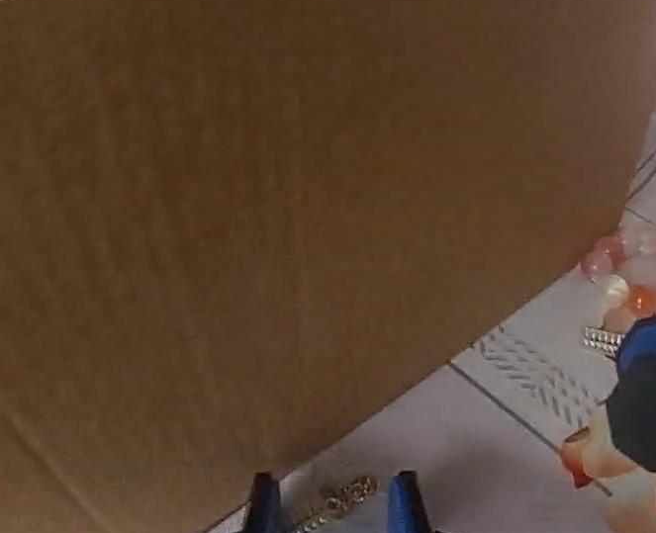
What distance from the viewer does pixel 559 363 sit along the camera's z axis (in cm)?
14.6

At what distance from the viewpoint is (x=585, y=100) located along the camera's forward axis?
11.7cm

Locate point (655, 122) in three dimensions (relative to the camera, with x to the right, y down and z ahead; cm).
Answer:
(13.4, -6.4, 22.1)

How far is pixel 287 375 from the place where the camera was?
103mm

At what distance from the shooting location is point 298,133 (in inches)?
2.88

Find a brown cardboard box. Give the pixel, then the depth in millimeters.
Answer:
(88, 239), 62 millimeters

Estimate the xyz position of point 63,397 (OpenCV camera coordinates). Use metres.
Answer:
(-0.034, 0.016, 0.071)

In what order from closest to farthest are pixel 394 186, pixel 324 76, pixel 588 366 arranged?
1. pixel 324 76
2. pixel 394 186
3. pixel 588 366

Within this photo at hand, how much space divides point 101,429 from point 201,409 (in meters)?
0.018

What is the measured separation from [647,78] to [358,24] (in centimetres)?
10.1

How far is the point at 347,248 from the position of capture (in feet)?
0.306

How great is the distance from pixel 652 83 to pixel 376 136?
9.9cm

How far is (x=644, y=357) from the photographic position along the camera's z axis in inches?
3.14

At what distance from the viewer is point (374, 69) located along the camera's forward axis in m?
0.075

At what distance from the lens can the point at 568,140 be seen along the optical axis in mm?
122

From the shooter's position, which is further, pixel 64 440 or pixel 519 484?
pixel 519 484

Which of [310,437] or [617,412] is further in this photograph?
[310,437]

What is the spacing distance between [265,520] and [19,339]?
57 mm
